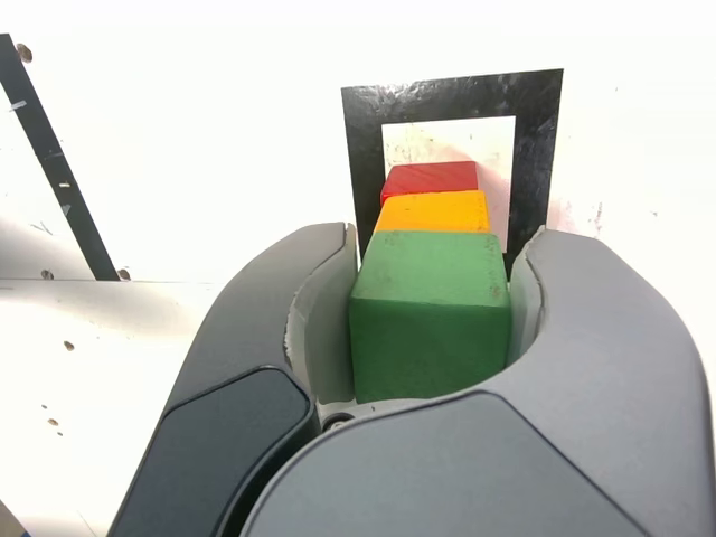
Query: Let me know the depth of the spot at pixel (x=488, y=148).
1) 207 millimeters
2) 104 millimeters
3) 409 millimeters
4) 810 millimeters
Result: 1)
Query: The spot at pixel (x=322, y=31) and the spot at pixel (x=699, y=165): distance?
1) 384 millimeters
2) 564 millimeters
3) 179 millimeters
4) 262 millimeters
Result: 3)
Query: Say the depth of the spot at pixel (x=322, y=31).
1) 196 millimeters
2) 321 millimeters
Result: 1)
Query: I'd like to know the distance between the spot at pixel (x=705, y=256) and the spot at pixel (x=708, y=224).
1) 17 millimeters
2) 35 millimeters
Result: 1)
Query: Distance of the spot at pixel (x=705, y=256) from the lens?
1) 212 millimeters
2) 136 millimeters
Result: 1)
Query: Quick one: the spot at pixel (x=170, y=123) nearer the lens than the spot at pixel (x=699, y=165)?
1) Yes
2) No
Result: 2)
Query: please estimate depth for the spot at pixel (x=708, y=224)
1) 437 millimeters
2) 204 millimeters
Result: 2)
Query: For this image, determine the depth of the spot at pixel (x=311, y=151).
1) 75 millimeters
2) 225 millimeters
3) 130 millimeters
Result: 2)
